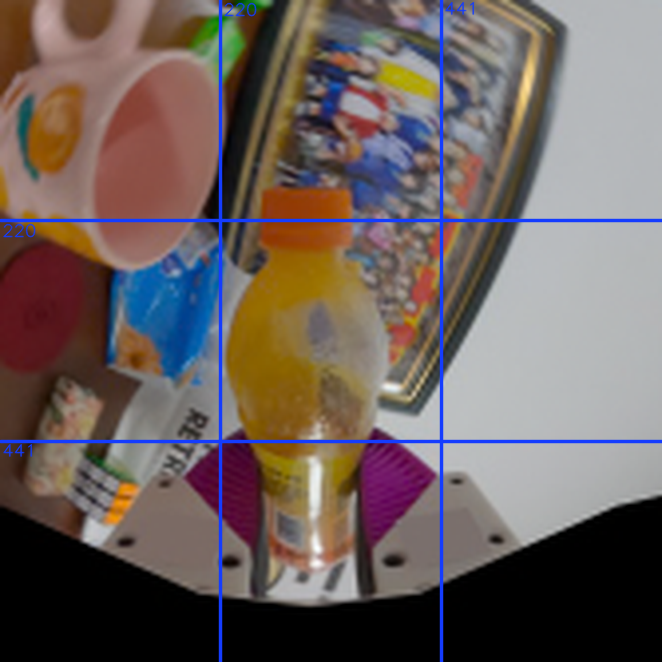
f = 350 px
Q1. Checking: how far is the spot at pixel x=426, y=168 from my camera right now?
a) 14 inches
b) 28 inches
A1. a

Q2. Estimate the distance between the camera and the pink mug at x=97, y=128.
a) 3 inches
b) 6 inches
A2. a

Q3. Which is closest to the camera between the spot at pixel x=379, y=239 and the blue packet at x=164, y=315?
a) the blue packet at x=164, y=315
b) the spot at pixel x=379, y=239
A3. a

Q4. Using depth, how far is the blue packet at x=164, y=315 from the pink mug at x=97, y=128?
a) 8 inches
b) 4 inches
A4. a

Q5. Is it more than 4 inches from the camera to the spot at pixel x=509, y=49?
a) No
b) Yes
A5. b

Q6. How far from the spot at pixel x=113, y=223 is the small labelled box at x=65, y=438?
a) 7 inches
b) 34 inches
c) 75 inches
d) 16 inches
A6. a

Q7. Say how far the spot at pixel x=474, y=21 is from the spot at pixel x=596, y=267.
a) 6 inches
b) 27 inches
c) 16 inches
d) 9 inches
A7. c

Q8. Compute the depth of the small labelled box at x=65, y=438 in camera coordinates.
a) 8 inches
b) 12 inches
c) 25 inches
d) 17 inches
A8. a

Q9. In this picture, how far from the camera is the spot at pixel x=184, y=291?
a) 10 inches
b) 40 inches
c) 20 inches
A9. a

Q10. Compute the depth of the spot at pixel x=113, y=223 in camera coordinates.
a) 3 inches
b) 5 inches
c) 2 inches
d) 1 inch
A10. b

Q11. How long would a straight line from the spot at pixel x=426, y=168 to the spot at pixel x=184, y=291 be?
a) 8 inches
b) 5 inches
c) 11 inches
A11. c

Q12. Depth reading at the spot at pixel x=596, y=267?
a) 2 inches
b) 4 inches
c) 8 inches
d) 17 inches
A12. d

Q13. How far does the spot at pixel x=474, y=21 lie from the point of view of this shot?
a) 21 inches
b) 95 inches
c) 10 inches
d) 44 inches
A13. c

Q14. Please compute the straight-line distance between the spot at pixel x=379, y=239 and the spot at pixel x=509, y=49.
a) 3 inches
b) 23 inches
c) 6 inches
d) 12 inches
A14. d

